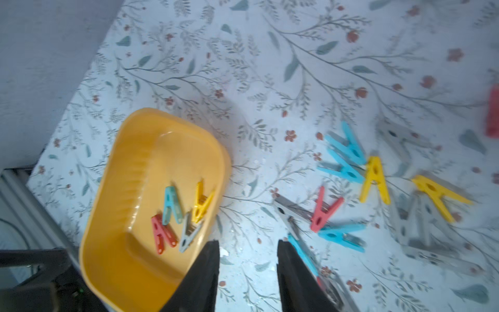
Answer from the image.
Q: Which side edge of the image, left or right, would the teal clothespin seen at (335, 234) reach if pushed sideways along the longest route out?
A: left
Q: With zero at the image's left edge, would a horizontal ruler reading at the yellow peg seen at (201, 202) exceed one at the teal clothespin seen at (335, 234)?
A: no
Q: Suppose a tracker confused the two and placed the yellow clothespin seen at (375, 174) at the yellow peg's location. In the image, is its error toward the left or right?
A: left
